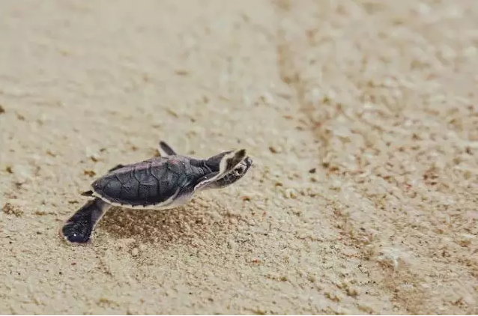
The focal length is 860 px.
Depth-wise, which is further back, the spot at pixel (340, 148) or the spot at pixel (436, 245)?
A. the spot at pixel (340, 148)
B. the spot at pixel (436, 245)
Answer: A
distance from camera to the baby sea turtle?
A. 196mm
B. 639mm
C. 108mm
D. 354mm
Answer: D
What is the Euclidean distance between the baby sea turtle @ (153, 186) and the spot at pixel (159, 180)?
Answer: 4mm
Report the depth value at the spot at pixel (70, 237).
A. 194mm
B. 356mm
C. 654mm
D. 1201mm
Answer: B
